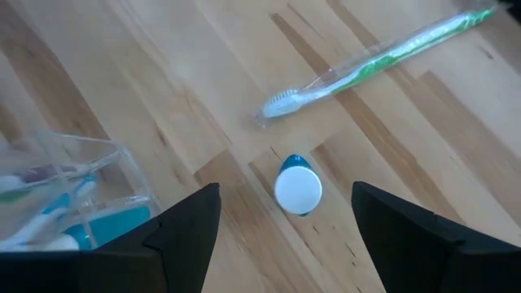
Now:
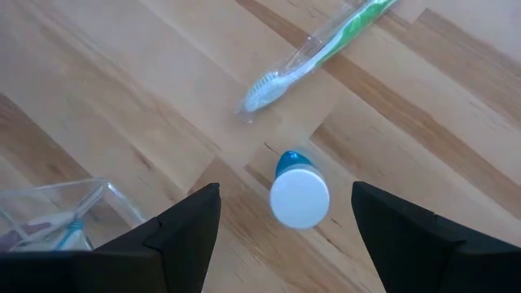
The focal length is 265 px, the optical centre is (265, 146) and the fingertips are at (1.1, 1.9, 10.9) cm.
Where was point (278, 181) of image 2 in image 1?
[283, 173]
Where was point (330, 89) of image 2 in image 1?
[336, 115]
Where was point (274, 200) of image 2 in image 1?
[278, 186]
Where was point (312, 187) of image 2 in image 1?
[310, 183]
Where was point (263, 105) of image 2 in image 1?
[278, 115]
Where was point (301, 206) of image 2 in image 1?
[298, 195]
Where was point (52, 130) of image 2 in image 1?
[85, 91]
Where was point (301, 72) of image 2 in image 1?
[316, 96]
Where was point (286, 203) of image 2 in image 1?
[287, 190]
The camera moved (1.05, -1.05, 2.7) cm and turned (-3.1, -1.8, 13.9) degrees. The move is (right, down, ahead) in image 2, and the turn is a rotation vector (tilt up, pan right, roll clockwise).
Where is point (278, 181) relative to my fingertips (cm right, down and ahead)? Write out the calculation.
Match in image 1: (283, 173)
Lens distortion: small
With the camera's turn undone = (283, 173) rotated by (3.1, 1.8, -13.9) degrees = (295, 153)
Parallax in y = 153 - 181 = -28 px
Pixels from centre = 153 - 146 = 7 px
Depth = (focal length * move down - pixels from centre * move ahead) / parallax = (265 * (-1.05) - 7 * 2.7) / (-28) = (-278.25 - 18.9) / (-28) = -297.15 / (-28) = 10.6 cm
Right of the camera = (x - centre x) * depth / focal length = (278 - 265) * 10.6 / 265 = 0.5 cm
Down from the camera = (y - centre y) * depth / focal length = (181 - 146) * 10.6 / 265 = 1.4 cm
Offset = (right, down, depth) - fingertips = (0.5, 1.4, 10.6) - (1.1, 1.9, 10.9) = (-0.6, -0.5, -0.3) cm
Would the fingertips close on that exact spot? yes
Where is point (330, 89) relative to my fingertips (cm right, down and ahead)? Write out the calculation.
Match in image 1: (336, 115)
Lens distortion: small
With the camera's turn undone = (336, 115) rotated by (3.1, 1.8, -13.9) degrees = (334, 83)
Parallax in y = 83 - 89 = -6 px, too small to triangulate
Depth by eye ≈ 18.2 cm
Right of the camera = (x - centre x) * depth / focal length = (330 - 265) * 18.2 / 265 = 4.5 cm
Down from the camera = (y - centre y) * depth / focal length = (89 - 146) * 18.2 / 265 = -3.9 cm
Offset = (right, down, depth) - fingertips = (4.5, -3.9, 18.2) - (1.1, 1.9, 10.9) = (3.4, -5.8, 7.3) cm
Would the fingertips close on that exact spot? no
